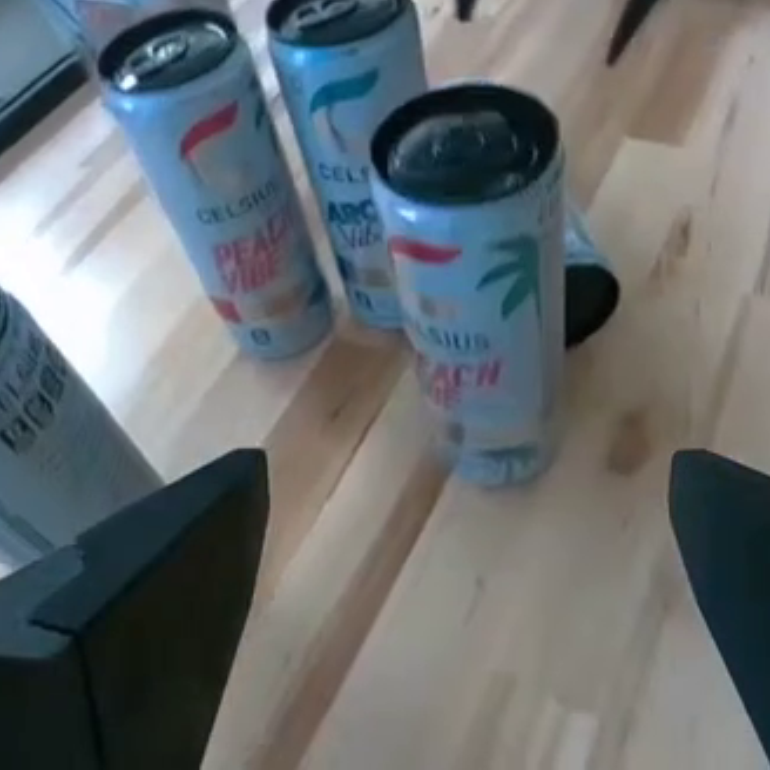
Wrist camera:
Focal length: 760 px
To grasp the peach-labelled can, the gripper must open about 5.0 cm.
